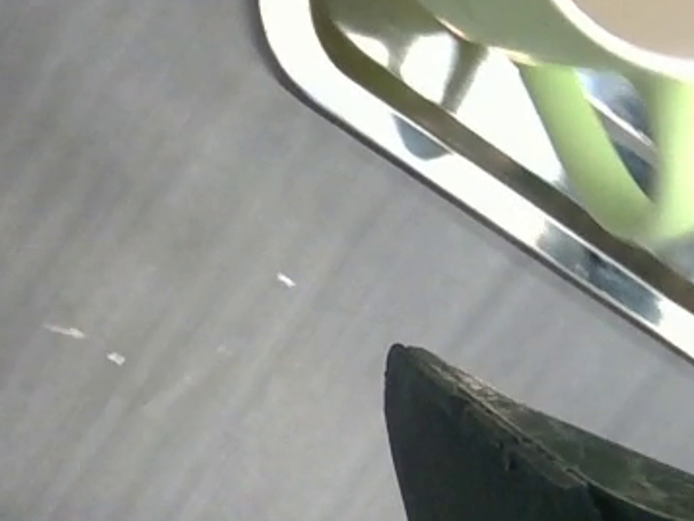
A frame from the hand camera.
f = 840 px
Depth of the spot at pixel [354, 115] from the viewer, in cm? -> 23.9 cm.
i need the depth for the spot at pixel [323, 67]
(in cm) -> 23.3 cm.
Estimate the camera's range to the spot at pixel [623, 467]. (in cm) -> 9.7 cm.
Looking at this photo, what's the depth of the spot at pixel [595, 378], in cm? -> 29.0 cm.
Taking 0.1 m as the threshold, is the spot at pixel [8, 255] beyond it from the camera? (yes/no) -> Yes.
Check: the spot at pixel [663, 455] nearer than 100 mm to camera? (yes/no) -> No.
